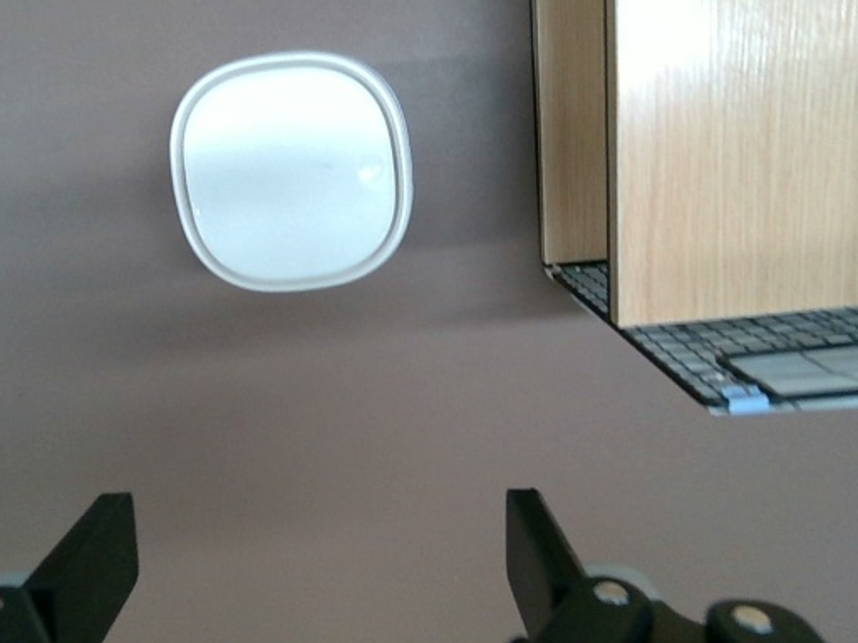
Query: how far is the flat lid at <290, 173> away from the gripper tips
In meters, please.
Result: 0.230
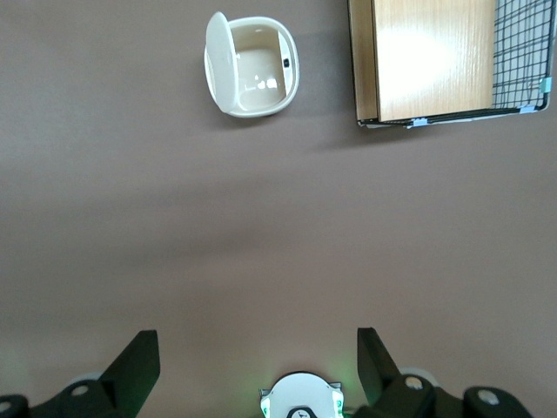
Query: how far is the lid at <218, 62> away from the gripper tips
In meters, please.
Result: 0.392
